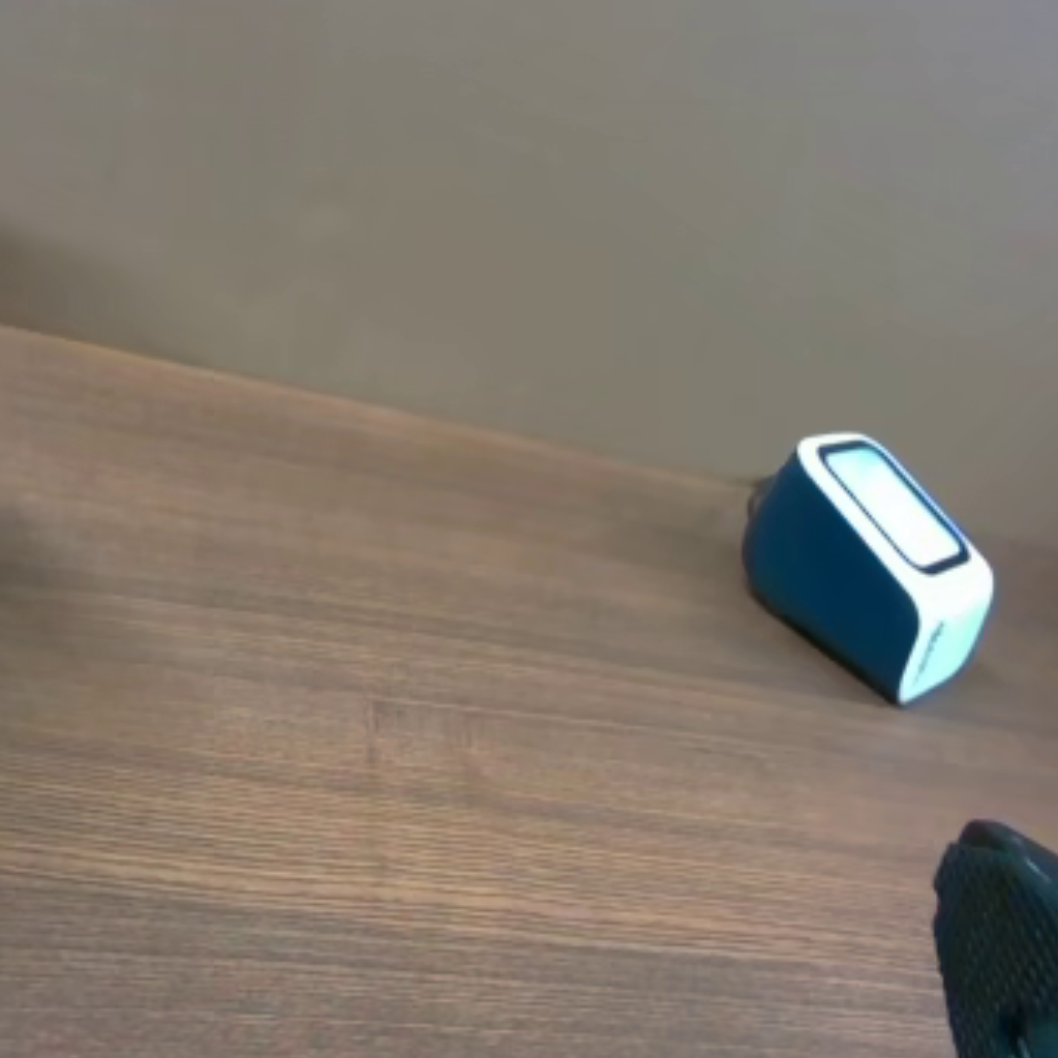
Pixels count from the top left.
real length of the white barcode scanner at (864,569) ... 135mm
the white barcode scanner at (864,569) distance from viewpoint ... 484mm
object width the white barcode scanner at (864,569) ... 94mm
